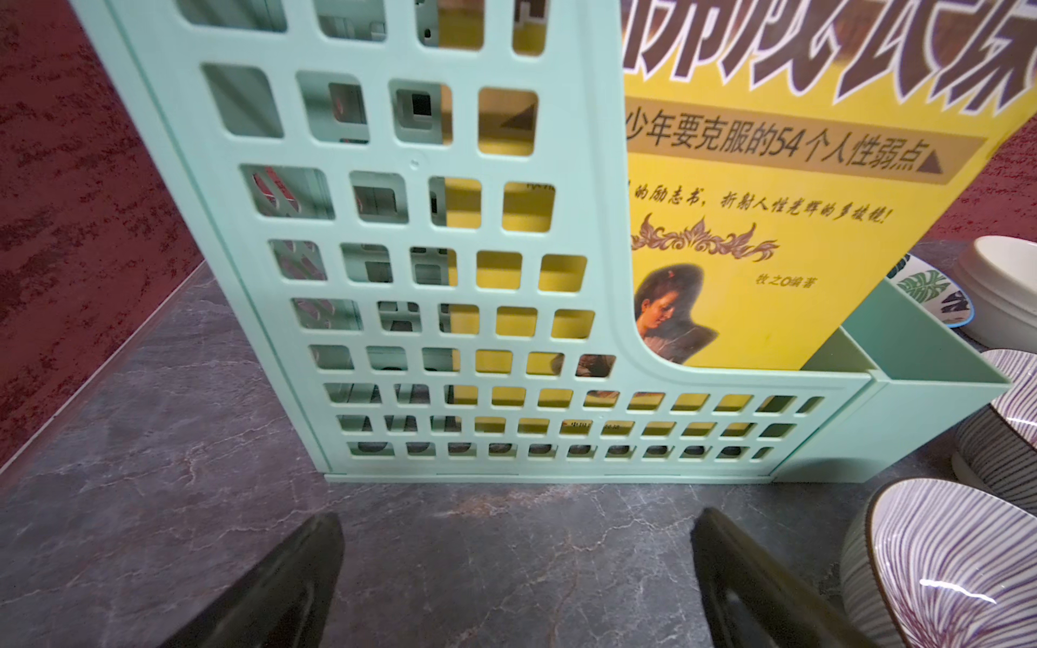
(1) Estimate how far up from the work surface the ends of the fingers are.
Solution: 0.097m
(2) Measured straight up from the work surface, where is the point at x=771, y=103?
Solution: 0.177m
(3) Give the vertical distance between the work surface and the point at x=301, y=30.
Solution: 0.185m
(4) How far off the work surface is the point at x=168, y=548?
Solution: 0.000m
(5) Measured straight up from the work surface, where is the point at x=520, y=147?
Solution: 0.166m
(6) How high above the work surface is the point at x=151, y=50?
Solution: 0.179m
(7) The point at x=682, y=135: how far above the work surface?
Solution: 0.167m
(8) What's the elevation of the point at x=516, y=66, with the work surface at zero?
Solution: 0.182m
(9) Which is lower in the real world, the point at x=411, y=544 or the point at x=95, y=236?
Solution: the point at x=411, y=544
